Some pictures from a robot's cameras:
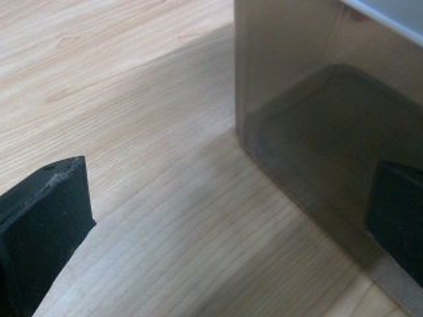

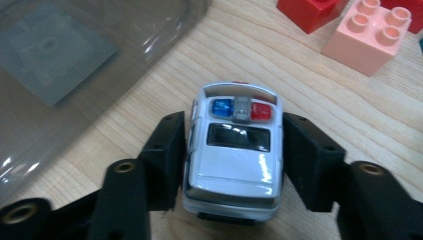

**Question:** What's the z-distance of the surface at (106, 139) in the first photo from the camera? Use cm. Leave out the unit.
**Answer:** 18.8

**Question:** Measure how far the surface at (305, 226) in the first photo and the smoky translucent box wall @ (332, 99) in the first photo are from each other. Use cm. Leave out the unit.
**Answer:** 8.5

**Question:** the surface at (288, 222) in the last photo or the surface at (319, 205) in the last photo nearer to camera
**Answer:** surface at (319, 205) in the last photo

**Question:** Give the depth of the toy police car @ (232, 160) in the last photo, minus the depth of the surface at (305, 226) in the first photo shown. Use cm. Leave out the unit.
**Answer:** -9.0

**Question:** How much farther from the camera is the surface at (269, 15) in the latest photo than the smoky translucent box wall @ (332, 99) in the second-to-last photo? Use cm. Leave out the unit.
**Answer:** 5.4

